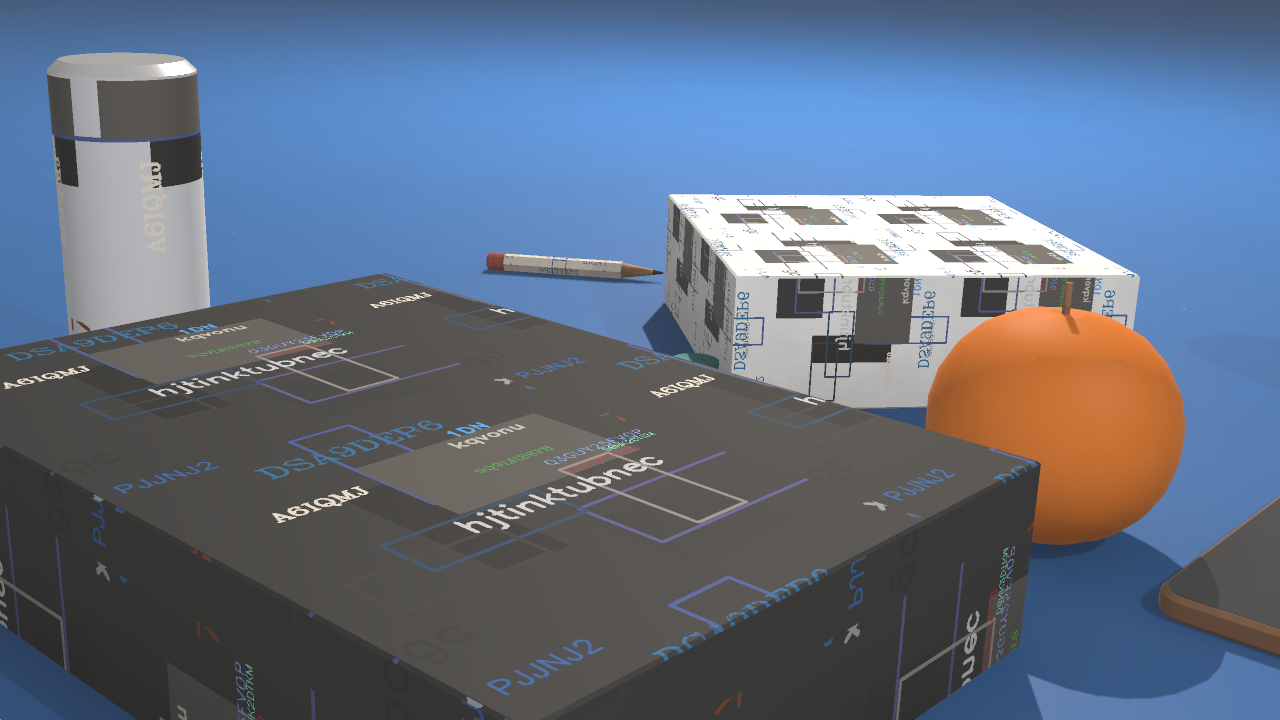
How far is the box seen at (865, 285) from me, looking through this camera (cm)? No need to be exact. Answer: Roughly 59cm.
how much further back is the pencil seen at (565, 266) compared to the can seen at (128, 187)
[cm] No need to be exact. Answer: Something like 26cm.
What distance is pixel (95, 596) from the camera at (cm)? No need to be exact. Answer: That's 36cm.
